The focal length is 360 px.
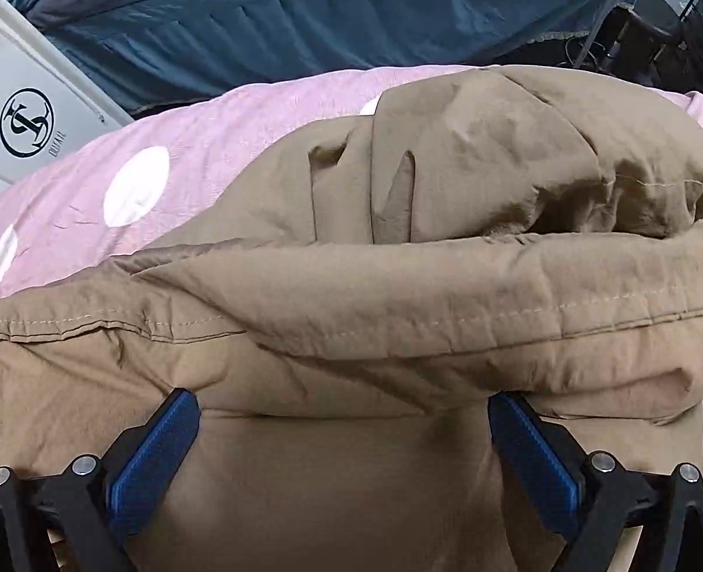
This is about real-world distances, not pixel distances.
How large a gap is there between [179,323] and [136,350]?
0.84 inches

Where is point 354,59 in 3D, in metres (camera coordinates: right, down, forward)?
(0.011, -0.554, 0.752)

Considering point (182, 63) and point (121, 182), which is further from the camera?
point (182, 63)

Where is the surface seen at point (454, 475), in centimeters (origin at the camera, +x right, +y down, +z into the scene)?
(3.3, 6.0, 9.9)

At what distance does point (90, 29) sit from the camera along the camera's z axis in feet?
1.937

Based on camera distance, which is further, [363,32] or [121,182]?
[363,32]

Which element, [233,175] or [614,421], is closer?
[614,421]

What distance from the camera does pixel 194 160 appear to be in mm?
221

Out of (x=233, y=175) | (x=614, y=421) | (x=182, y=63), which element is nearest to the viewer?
(x=614, y=421)

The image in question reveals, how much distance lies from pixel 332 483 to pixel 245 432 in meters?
0.036

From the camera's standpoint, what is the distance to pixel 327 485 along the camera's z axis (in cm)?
10.3

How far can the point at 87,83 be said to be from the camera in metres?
0.525

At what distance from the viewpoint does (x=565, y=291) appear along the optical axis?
0.264ft

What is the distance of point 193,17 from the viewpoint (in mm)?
623

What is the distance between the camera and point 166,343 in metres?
0.116

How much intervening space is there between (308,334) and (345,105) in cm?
17.6

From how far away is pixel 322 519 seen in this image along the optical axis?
0.097 metres

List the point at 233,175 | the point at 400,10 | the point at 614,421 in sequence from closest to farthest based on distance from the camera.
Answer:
the point at 614,421 < the point at 233,175 < the point at 400,10

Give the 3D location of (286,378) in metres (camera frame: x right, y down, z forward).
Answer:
(-0.021, 0.030, 0.112)

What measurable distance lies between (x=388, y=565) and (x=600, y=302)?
0.328ft

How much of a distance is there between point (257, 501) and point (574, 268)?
11.9 cm

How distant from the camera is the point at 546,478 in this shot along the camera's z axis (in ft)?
0.223

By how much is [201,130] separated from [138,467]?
0.232 m
